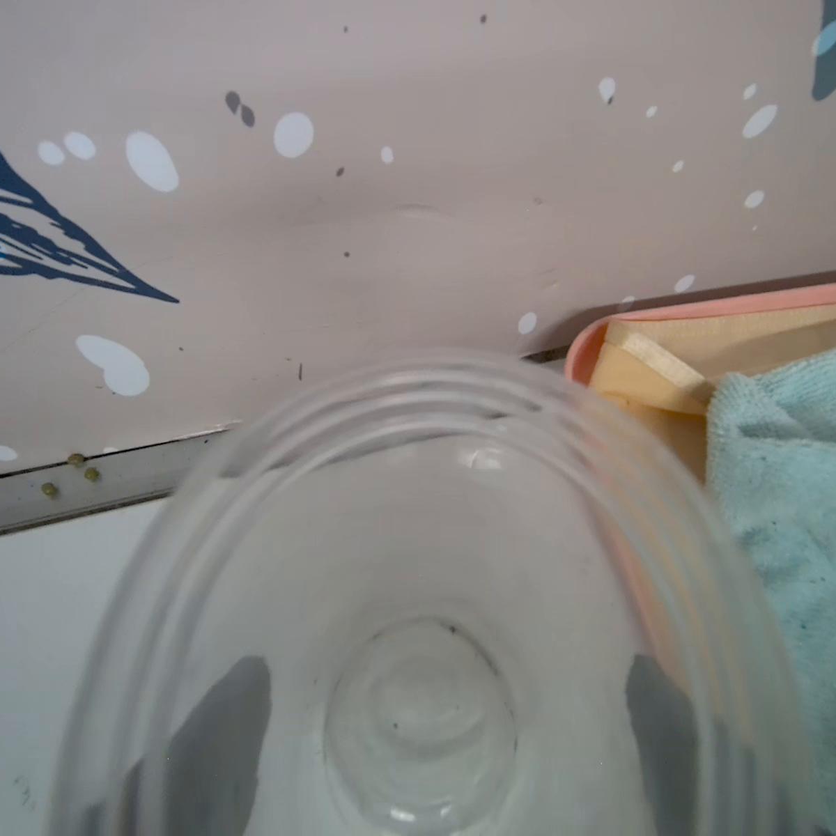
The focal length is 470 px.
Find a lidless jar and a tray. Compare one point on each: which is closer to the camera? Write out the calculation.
Lidless jar: at (424, 614), depth ~ 15.7 cm
Tray: at (803, 299), depth ~ 20.8 cm
Comparison: 15.7 < 20.8
Closer to the camera: lidless jar
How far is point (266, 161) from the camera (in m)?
0.14
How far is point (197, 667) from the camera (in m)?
0.15
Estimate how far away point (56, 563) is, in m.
0.16
